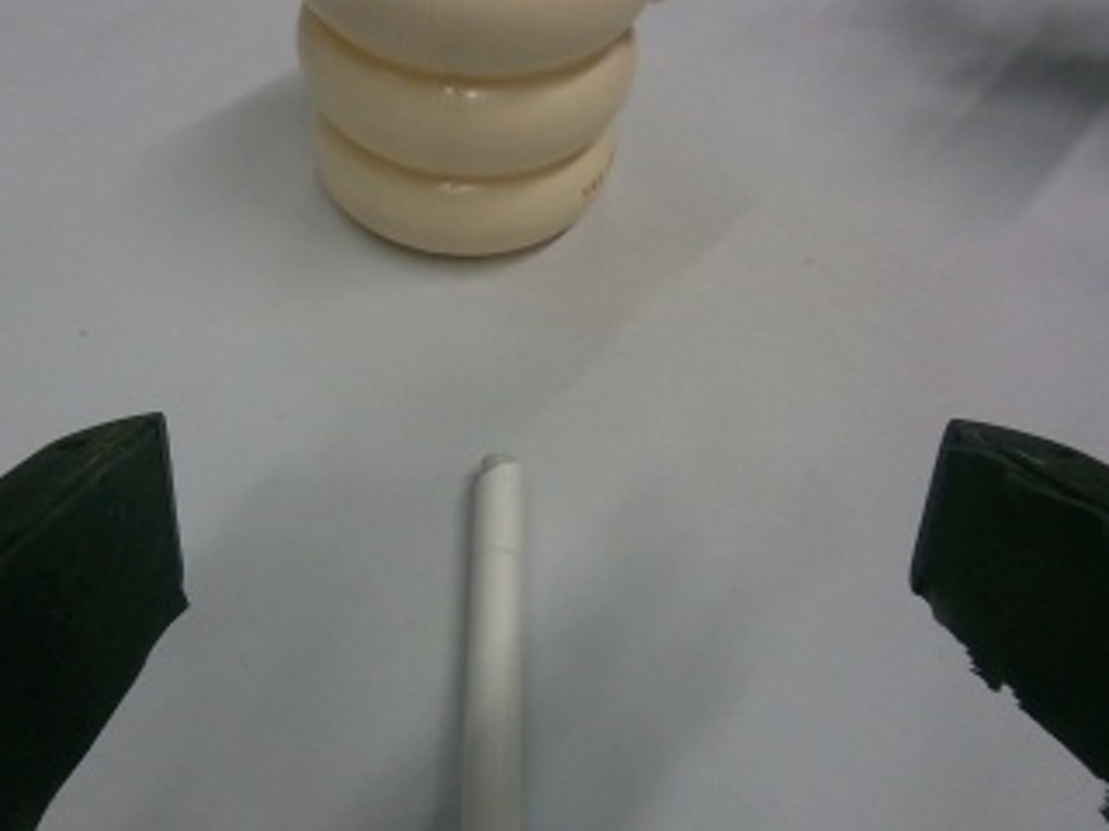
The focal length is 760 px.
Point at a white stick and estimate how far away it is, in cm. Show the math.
Pixel: (490, 652)
Opposite edges: (467, 642), (522, 642)
Size in the image = 522 - 467 = 55 px
True size ≈ 1.3 cm
Depth = focal length * true size / size in the image = 760 * 1.3 / 55 = 18.0 cm
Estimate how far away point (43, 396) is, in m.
0.217
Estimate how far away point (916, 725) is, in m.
0.180
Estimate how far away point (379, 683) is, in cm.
17.9
